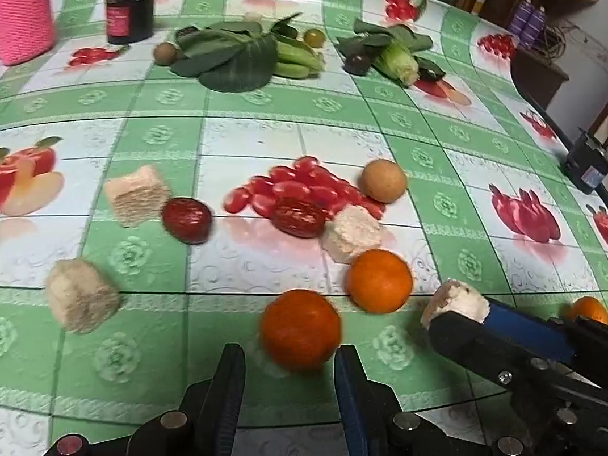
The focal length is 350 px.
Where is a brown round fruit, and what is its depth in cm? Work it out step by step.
Position in the image: (187, 218)
Endpoints: (180, 240), (191, 198)
Size in pixels = √((191 − 180)² + (240 − 198)²) = 43 px
True size ≈ 2.1 cm
Distance from the camera = focal length × true size / size in pixels = 350 × 2.1 / 43 = 17.1 cm
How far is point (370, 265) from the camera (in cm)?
15.4
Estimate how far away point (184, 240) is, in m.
0.166
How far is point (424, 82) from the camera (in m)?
0.351
